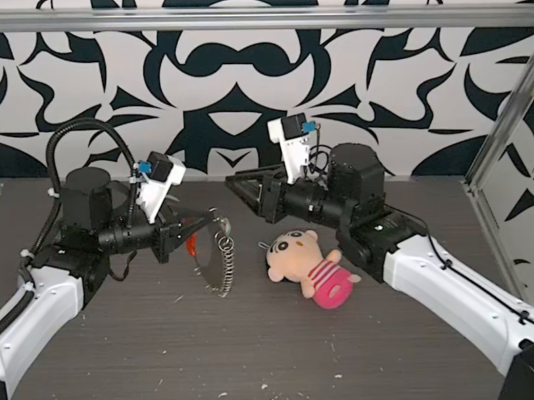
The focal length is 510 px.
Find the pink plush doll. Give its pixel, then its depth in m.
(295, 255), 1.004 m
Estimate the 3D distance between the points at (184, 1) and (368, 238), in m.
0.608
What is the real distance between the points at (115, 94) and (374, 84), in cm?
55.9
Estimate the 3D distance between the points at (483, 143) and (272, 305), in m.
0.670
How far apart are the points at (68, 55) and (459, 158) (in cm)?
93.3
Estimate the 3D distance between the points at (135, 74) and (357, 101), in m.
0.486
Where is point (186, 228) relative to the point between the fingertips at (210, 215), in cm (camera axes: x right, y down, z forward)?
-3.6, 1.9, -0.9
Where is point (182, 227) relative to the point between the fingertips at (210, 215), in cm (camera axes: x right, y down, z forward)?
-4.2, 1.8, -0.5
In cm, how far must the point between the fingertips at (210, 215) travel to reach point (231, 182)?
6.1
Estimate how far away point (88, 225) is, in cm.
64.8
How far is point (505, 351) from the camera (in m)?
0.488
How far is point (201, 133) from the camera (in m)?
1.184
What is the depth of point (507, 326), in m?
0.496
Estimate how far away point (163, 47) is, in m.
1.029
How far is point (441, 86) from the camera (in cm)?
110.5
